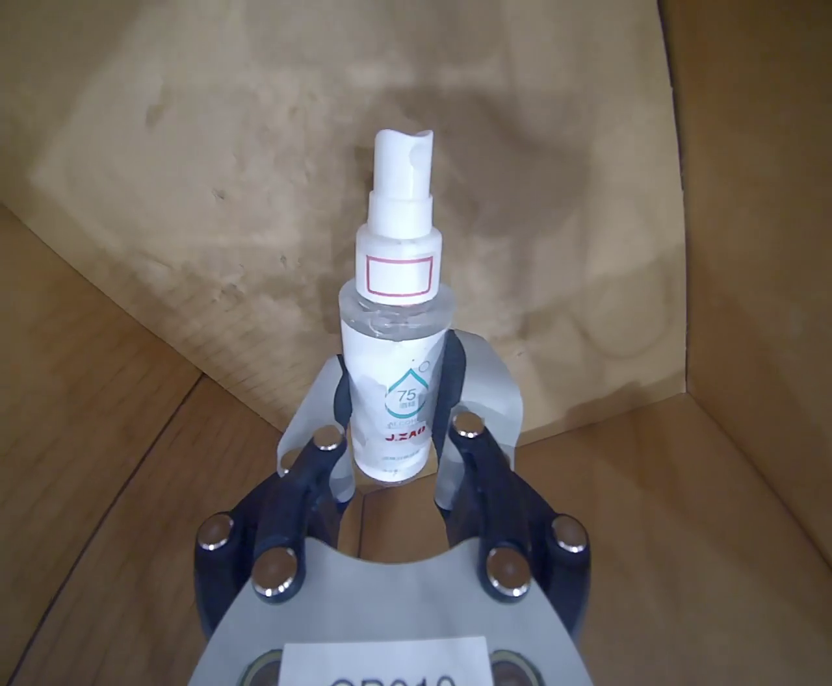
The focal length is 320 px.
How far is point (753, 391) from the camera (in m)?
0.114
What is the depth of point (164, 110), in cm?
9.4
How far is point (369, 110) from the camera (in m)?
0.096
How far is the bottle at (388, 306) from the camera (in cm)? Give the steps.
Physical span ~ 3.5 cm
Edges: (339, 306), (454, 306)
Span in pixels = 454 - 339 = 115 px
Depth = focal length * physical span / span in pixels = 320 * 3.5 / 115 = 9.7 cm
